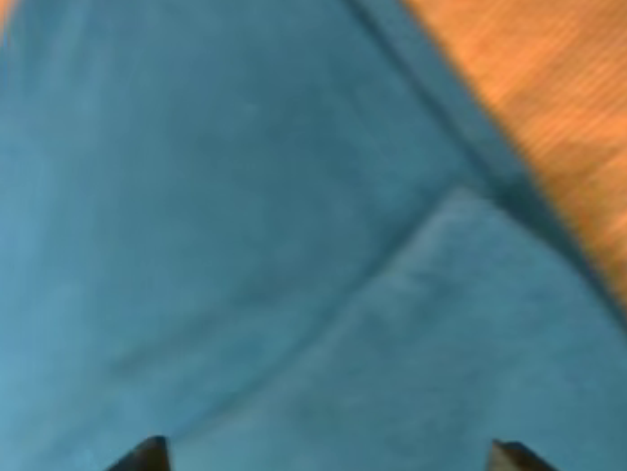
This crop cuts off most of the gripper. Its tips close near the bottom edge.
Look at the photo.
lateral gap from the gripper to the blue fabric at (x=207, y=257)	5.6 cm to the left
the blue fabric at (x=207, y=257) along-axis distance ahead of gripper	14.3 cm
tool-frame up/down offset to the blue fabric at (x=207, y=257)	2.9 cm down
